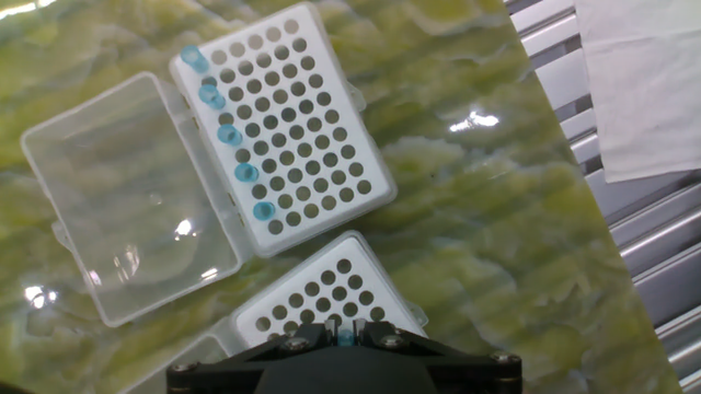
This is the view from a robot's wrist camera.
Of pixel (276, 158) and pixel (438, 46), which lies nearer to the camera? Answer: Pixel (276, 158).
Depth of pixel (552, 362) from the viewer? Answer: 33.1 centimetres.
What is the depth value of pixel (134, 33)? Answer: 31.6 centimetres.
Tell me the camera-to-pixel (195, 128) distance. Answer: 29.0 centimetres.
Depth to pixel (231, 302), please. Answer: 31.6 centimetres.
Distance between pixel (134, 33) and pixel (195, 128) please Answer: 8.4 centimetres.
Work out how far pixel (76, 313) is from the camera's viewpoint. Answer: 31.0 centimetres.
